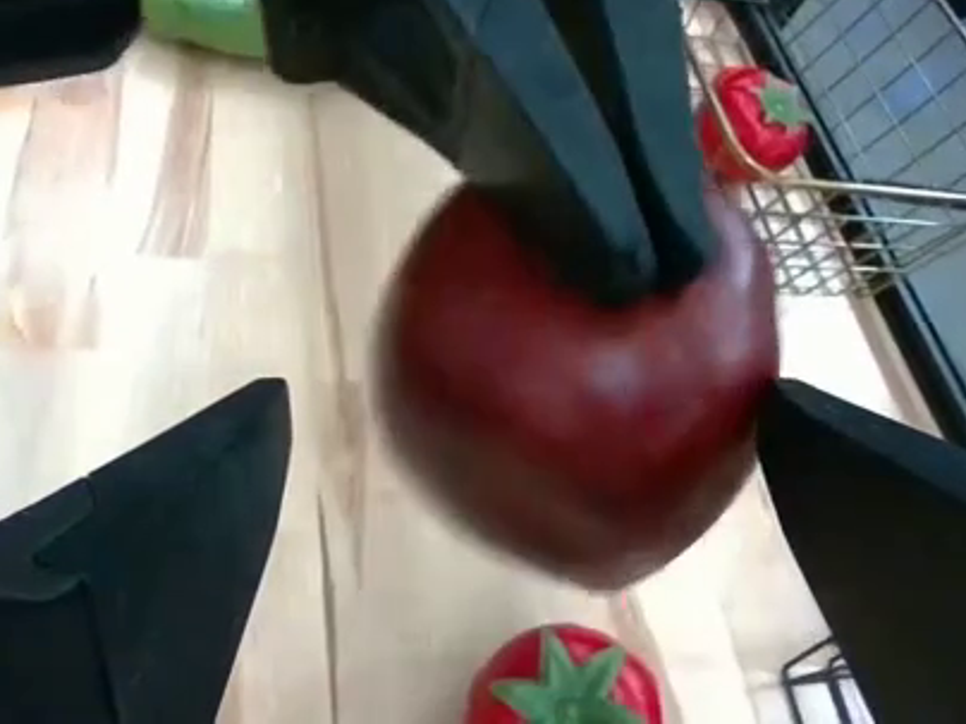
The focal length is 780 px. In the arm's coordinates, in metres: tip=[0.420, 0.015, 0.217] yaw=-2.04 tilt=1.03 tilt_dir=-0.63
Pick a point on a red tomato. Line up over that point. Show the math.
Red tomato: pixel (756, 99)
Spot straight below the gripper: (546, 420)
Error right in the image: about 0.210 m
Error up in the image: about 0.325 m
Image right, in the arm's axes = (cos(yaw), sin(yaw)) = (cos(-2.04), sin(-2.04)) = (-0.452, -0.892)
Image up, in the arm's axes = (-sin(yaw), cos(yaw)) = (0.892, -0.452)
Move = error right * image right + error up * image up = 0.210 * (-0.452, -0.892) + 0.325 * (0.892, -0.452) = (0.195, -0.334) m
Goal = tip + move = (0.420, 0.015) + (0.195, -0.334) = (0.615, -0.319) m
Distance to move = sqrt(0.195^2 + (-0.334)^2) = 0.387 m
Already lined up (within 0.02 m)? 0.387 >= 0.02, so no
